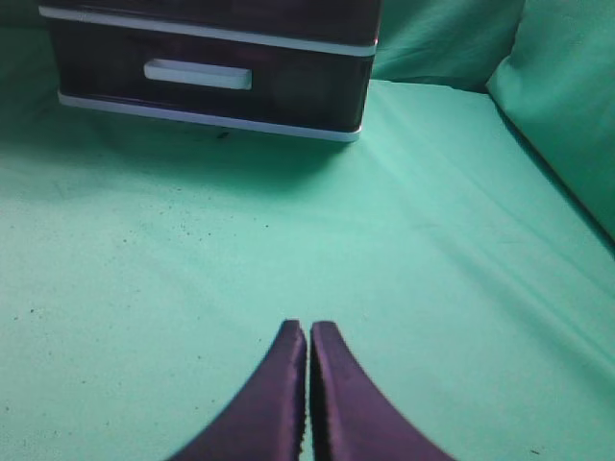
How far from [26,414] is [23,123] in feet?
1.099

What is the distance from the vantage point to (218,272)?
1.071 ft

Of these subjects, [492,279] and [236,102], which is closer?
[492,279]

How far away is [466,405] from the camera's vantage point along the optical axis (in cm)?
26.1

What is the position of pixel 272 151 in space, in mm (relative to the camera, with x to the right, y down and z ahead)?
(-37, -61, 467)

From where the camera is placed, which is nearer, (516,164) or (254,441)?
(254,441)

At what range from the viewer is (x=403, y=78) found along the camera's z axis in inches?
25.54

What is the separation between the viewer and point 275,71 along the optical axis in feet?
1.499

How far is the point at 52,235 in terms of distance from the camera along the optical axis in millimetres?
343

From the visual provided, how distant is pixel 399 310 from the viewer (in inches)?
12.26

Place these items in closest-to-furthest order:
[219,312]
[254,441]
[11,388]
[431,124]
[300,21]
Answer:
[254,441], [11,388], [219,312], [300,21], [431,124]

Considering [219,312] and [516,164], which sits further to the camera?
[516,164]

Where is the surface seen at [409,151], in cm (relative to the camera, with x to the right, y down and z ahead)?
(10.4, -6.4, 49.0)

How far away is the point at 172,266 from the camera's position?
0.328 meters

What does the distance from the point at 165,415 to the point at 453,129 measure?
0.428 metres

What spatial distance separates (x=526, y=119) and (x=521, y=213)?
0.533 ft

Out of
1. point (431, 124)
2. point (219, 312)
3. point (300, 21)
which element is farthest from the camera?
point (431, 124)

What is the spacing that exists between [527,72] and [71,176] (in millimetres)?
503

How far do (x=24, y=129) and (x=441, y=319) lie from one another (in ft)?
1.383

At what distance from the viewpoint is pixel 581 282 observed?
348mm

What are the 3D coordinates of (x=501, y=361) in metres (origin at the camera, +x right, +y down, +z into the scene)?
(0.115, 0.090, 0.286)

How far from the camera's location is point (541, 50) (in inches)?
20.89

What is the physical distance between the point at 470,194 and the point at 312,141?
16.5 centimetres
